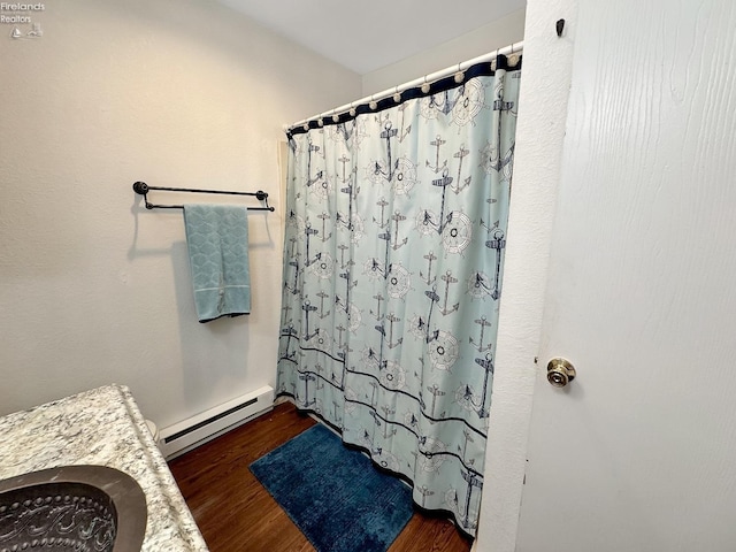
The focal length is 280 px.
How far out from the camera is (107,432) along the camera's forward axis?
2.47 ft

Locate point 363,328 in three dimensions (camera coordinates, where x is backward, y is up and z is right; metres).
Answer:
(-1.46, -0.28, -0.02)

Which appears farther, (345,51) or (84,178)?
(345,51)

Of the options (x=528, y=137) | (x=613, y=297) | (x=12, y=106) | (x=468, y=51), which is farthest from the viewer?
(x=468, y=51)

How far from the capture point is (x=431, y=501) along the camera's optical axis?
1.24 metres

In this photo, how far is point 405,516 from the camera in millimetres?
1257

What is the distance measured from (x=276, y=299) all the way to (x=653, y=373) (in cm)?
173

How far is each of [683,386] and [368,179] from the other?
47.9 inches

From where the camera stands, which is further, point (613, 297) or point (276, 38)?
point (276, 38)

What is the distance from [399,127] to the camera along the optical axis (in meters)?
1.18

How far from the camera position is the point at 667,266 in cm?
54

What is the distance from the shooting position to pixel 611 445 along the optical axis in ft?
2.12

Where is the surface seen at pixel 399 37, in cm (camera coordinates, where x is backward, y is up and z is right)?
(-157, 136, 18)

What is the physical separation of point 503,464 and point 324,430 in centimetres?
116

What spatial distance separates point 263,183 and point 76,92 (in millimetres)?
781

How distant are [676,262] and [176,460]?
2.17m

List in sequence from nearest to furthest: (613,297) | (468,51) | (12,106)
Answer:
(613,297) < (12,106) < (468,51)

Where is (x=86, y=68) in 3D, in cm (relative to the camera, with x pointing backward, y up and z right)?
(-108, 81, -110)

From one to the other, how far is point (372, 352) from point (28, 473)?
1141mm

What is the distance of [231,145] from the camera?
1.48 m

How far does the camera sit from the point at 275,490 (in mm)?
1358

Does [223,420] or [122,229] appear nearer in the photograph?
[122,229]

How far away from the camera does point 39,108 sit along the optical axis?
1.02 m
